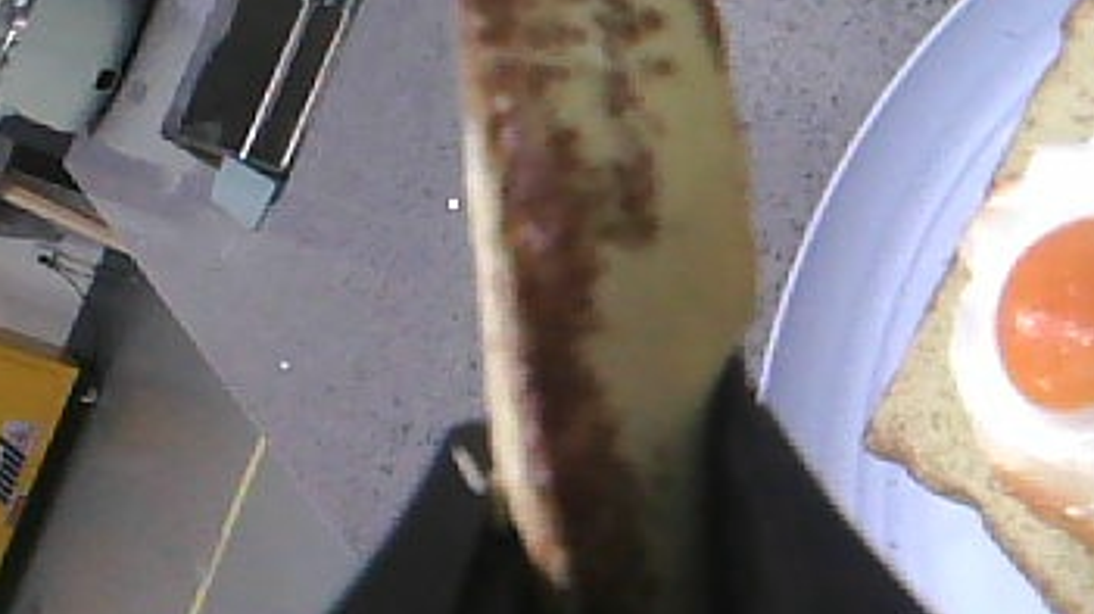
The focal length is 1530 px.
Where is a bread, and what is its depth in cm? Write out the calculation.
Position in the image: (606, 148)
Edge pixels: (476, 264), (753, 239)
Apparent size = √((753 - 476)² + (264 - 239)²) = 278 px
True size ≈ 1.9 cm
Distance from the camera = focal length · true size / apparent size = 1530 · 1.9 / 278 = 10.5 cm
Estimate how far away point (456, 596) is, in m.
0.085
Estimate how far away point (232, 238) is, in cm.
104.7
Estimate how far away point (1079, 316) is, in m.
0.286
